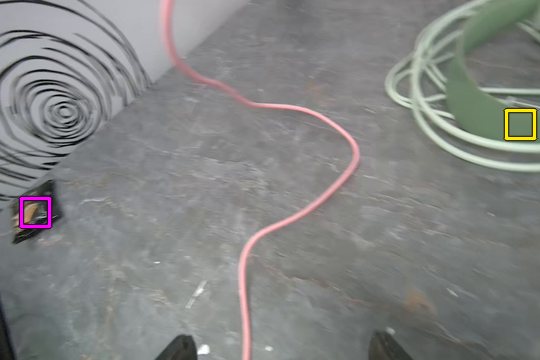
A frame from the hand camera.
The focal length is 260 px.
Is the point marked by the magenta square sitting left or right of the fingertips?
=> left
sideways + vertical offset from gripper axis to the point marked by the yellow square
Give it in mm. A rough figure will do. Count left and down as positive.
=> [-182, -46]
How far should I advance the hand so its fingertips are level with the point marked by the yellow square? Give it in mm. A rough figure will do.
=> 132
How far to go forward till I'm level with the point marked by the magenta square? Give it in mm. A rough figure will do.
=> 222
